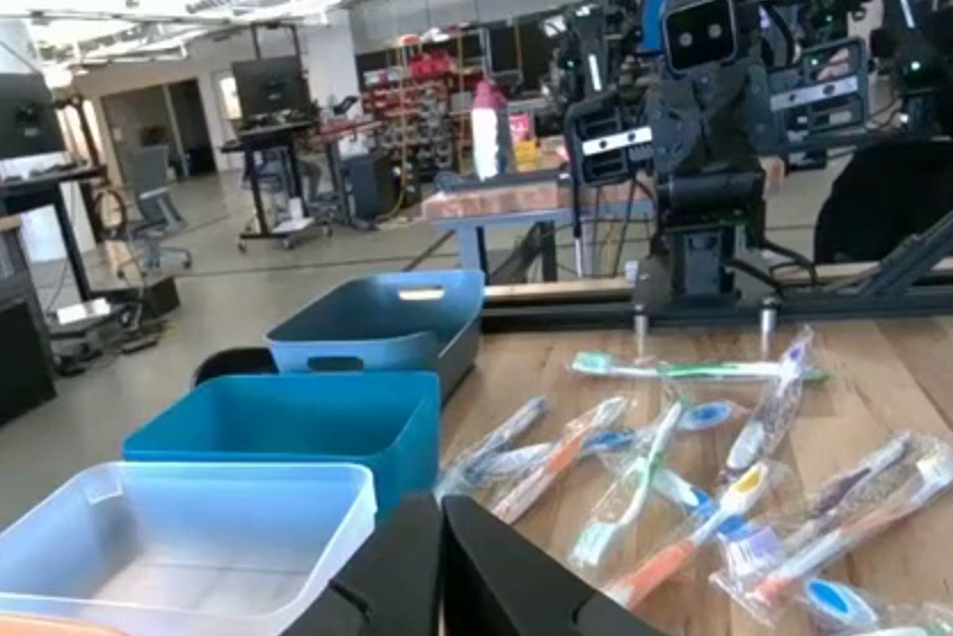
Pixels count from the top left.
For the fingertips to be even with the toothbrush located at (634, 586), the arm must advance 22 centimetres.
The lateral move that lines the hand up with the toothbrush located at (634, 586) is 12 centimetres right.
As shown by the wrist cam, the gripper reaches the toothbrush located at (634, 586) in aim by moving down.
